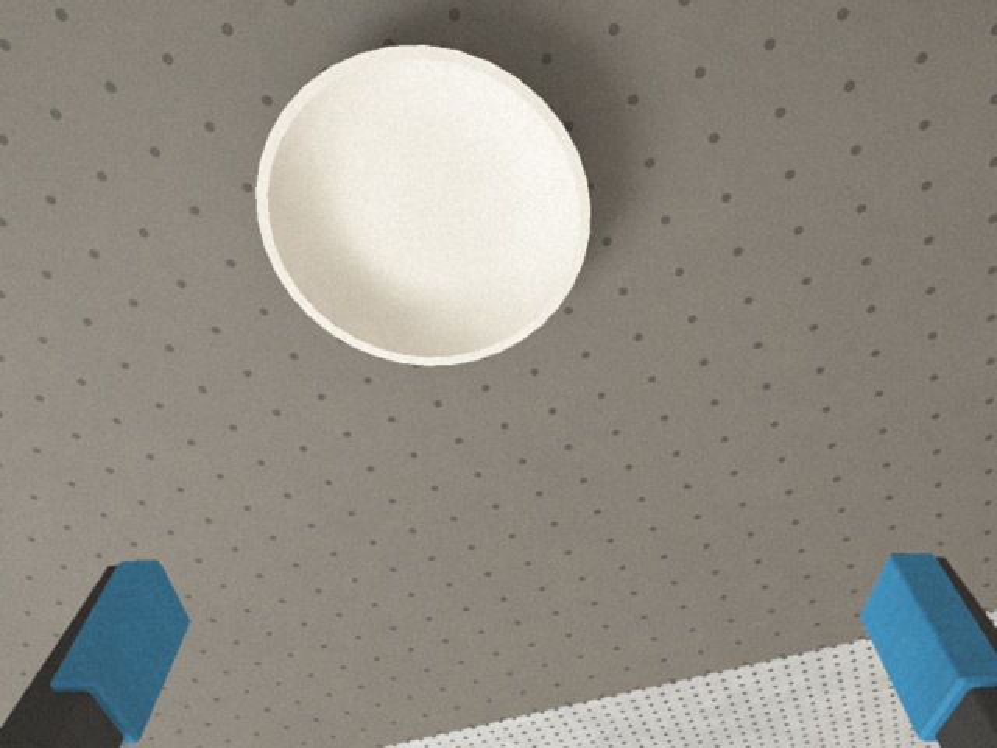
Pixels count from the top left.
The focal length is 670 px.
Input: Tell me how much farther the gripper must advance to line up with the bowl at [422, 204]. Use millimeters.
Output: approx. 125 millimeters
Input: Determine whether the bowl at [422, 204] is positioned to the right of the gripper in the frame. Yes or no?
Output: no
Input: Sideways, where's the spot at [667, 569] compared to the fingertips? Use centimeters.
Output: 7.1 centimeters right
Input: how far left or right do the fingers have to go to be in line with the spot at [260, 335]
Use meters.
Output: 0.086 meters left
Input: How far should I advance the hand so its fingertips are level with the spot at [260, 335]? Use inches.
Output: approx. 5.0 inches
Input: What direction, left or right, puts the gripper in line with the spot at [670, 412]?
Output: right
